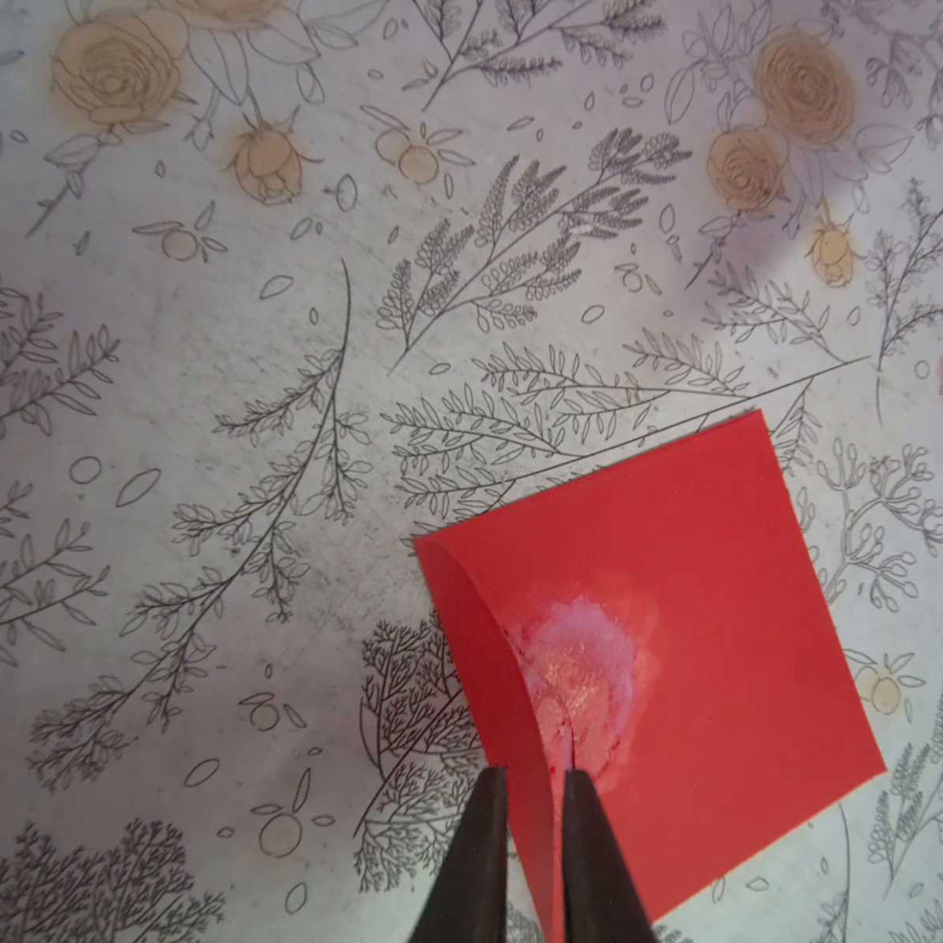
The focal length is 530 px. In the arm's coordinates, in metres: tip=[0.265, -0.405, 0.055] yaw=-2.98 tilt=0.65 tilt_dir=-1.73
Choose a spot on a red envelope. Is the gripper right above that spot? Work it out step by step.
Red envelope: pixel (632, 610)
Where the gripper would land: (520, 737)
Gap right in the image ≈ 0.031 m
Gap up in the image ≈ 0.026 m
Image right, in the arm's axes = (cos(yaw), sin(yaw)) = (cos(-2.98), sin(-2.98)) = (-0.987, -0.161)
Image up, in the arm's axes = (-sin(yaw), cos(yaw)) = (0.161, -0.987)
Move = gap right · image right + gap up · image up = 0.031 · (-0.987, -0.161) + 0.026 · (0.161, -0.987) = (-0.026, -0.031) m
New position = tip + move = (0.265, -0.405) + (-0.026, -0.031) = (0.239, -0.436) m
Distance to move = √((-0.026)² + (-0.031)²) = 0.040 m
Lined up (within 0.02 m)? 0.040 ≥ 0.02, so no
